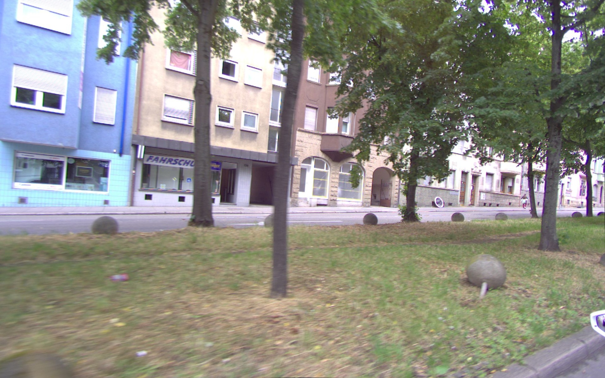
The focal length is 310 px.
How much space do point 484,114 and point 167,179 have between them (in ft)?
51.4

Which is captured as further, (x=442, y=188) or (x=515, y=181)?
(x=515, y=181)

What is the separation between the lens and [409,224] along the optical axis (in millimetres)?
9949

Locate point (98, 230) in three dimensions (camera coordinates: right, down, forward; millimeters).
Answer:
(-4239, 764, 6374)

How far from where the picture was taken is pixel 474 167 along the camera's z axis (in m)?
30.5

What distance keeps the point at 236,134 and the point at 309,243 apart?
13.2m

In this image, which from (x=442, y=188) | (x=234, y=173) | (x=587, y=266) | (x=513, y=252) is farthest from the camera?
(x=442, y=188)

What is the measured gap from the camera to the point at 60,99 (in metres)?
15.7

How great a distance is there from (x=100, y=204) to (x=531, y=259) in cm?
1659

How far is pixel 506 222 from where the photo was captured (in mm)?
11633

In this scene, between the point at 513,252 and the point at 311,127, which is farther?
the point at 311,127

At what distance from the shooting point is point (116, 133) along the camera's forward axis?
49.7 feet

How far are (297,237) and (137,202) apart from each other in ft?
40.5

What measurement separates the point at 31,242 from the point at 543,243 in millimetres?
9979

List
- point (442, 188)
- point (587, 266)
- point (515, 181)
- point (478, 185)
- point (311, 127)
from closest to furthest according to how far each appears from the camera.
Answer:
point (587, 266), point (311, 127), point (442, 188), point (478, 185), point (515, 181)

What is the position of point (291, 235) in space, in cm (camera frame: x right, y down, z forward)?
(-29, 91, 673)

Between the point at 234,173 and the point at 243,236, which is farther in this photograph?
the point at 234,173

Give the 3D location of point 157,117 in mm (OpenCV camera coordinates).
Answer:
(-7603, -3639, 15998)

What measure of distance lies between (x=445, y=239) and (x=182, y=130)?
14.1 meters

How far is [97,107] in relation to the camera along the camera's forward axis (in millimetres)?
14778

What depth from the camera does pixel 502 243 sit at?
24.1 ft

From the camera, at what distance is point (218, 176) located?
1967 centimetres

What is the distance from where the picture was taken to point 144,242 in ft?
17.9
